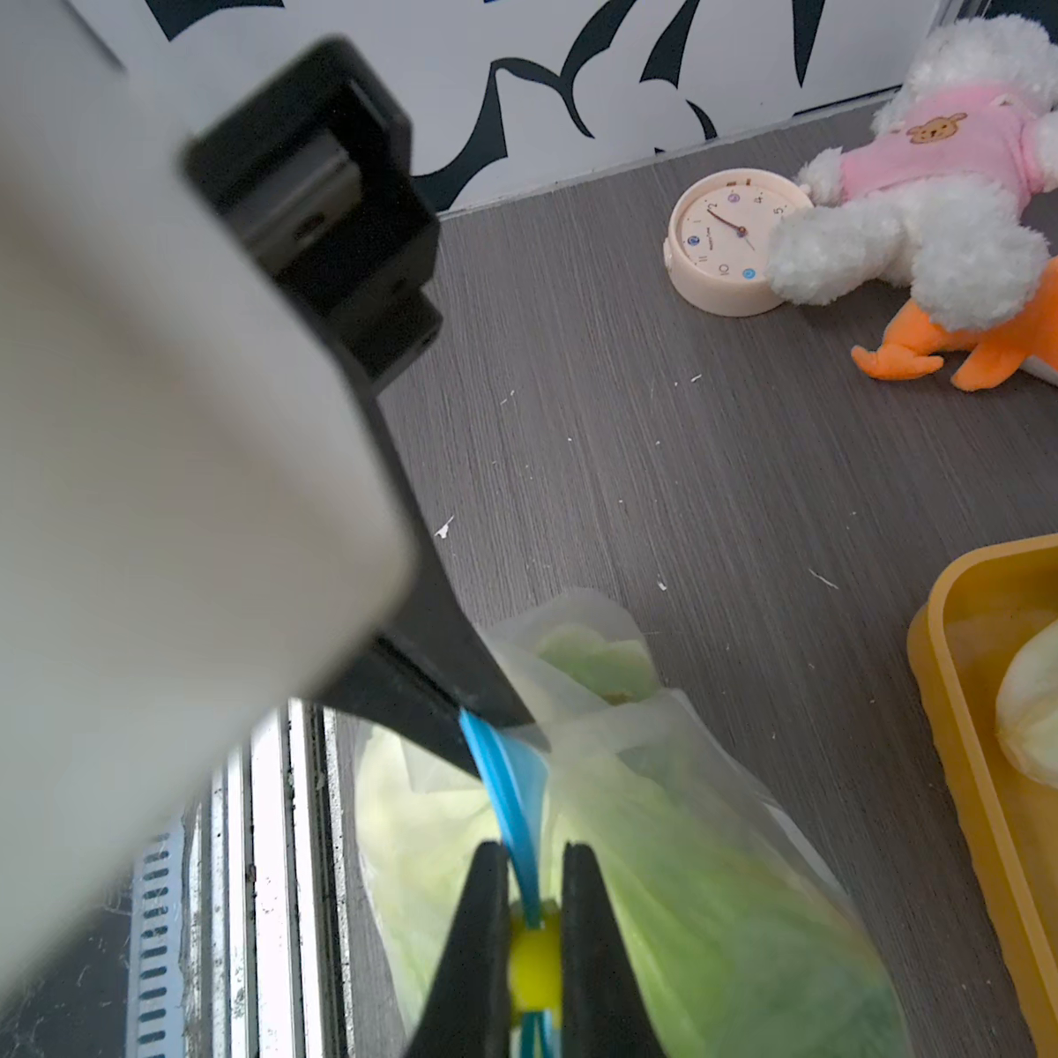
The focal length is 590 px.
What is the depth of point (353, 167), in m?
0.088
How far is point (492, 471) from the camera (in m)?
0.496
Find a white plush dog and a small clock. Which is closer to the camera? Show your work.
White plush dog: pixel (994, 126), depth: about 43.6 cm
Small clock: pixel (735, 204), depth: about 52.5 cm
Comparison: 43.6 < 52.5
Closer to the camera: white plush dog
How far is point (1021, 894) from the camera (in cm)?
29.6
